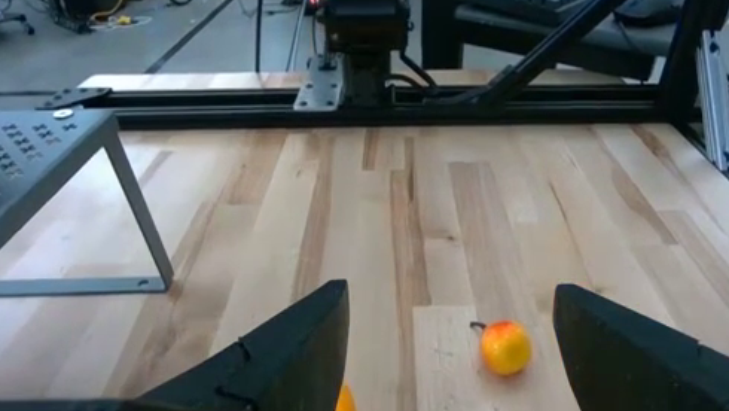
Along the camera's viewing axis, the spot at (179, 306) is fourteen inches out.
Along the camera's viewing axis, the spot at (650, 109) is twenty-one inches out.
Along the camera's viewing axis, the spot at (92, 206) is eighteen inches out.
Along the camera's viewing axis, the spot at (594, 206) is sixteen inches out.
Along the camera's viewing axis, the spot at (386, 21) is nineteen inches out.
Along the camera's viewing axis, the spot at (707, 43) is nineteen inches out.
